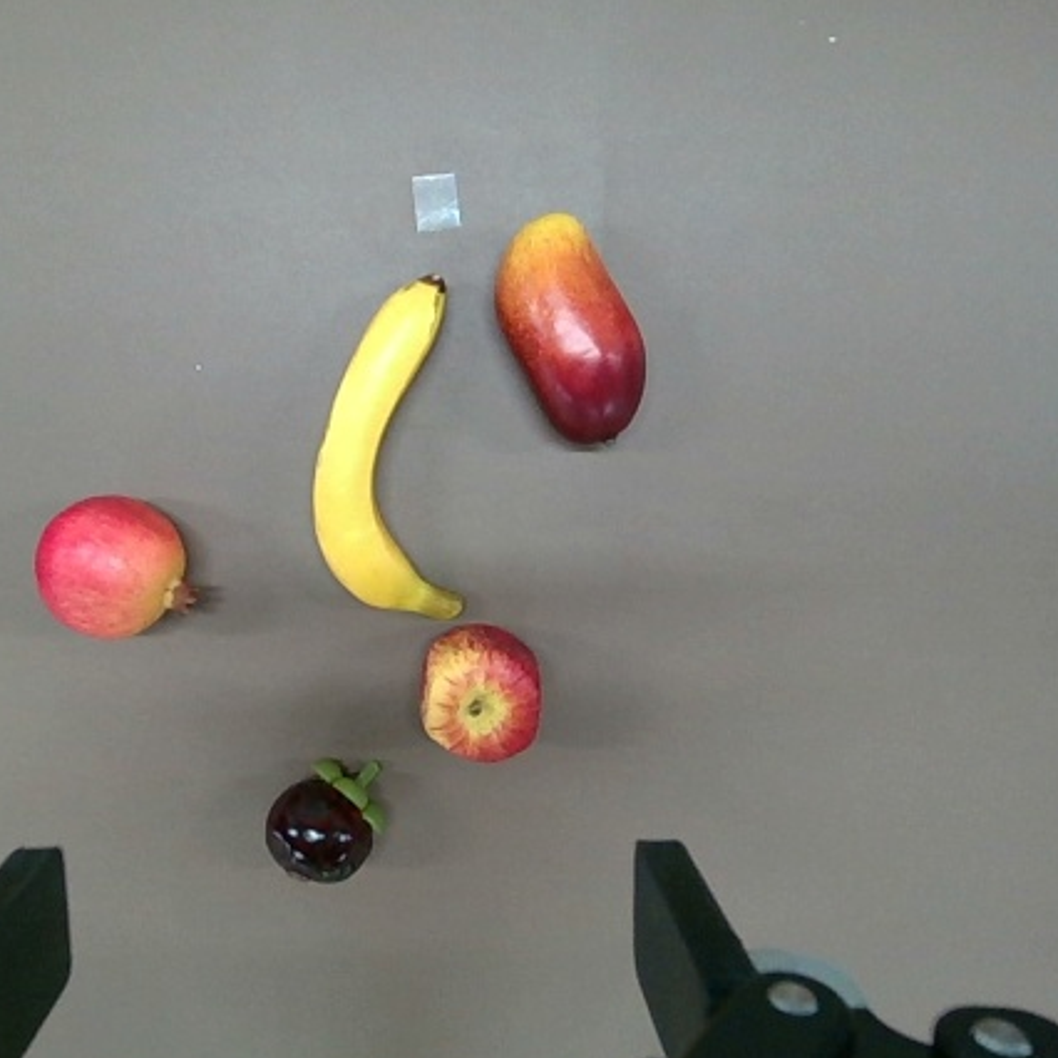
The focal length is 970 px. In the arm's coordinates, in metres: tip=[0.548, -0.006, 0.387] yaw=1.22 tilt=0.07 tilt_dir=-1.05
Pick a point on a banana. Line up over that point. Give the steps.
Banana: pixel (366, 453)
Going straight down, the gripper lands at: (431, 513)
Error right in the picture ≈ -0.033 m
Error up in the picture ≈ 0.038 m
Picture right, in the arm's axes = (cos(yaw), sin(yaw)) = (cos(1.22), sin(1.22)) = (0.344, 0.939)
Picture up, in the arm's axes = (-sin(yaw), cos(yaw)) = (-0.939, 0.344)
Move = error right × picture right + error up × picture up = -0.033 × (0.344, 0.939) + 0.038 × (-0.939, 0.344) = (-0.047, -0.018) m
Target = tip + move = (0.548, -0.006) + (-0.047, -0.018) = (0.501, -0.024) m
Length of the move = √((-0.047)² + (-0.018)²) = 0.050 m
Lined up already (within 0.02 m)? 0.050 ≥ 0.02, so no
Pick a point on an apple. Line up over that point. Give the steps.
Apple: pixel (483, 689)
Going straight down, the gripper lands at: (431, 513)
Error right in the picture ≈ 0.027 m
Error up in the picture ≈ -0.086 m
Picture right, in the arm's axes = (cos(yaw), sin(yaw)) = (cos(1.22), sin(1.22)) = (0.344, 0.939)
Picture up, in the arm's axes = (-sin(yaw), cos(yaw)) = (-0.939, 0.344)
Move = error right × picture right + error up × picture up = 0.027 × (0.344, 0.939) + (-0.086) × (-0.939, 0.344) = (0.090, -0.004) m
Target = tip + move = (0.548, -0.006) + (0.090, -0.004) = (0.638, -0.010) m
Length of the move = √(0.090² + (-0.004)²) = 0.090 m
Lined up already (within 0.02 m)? 0.090 ≥ 0.02, so no
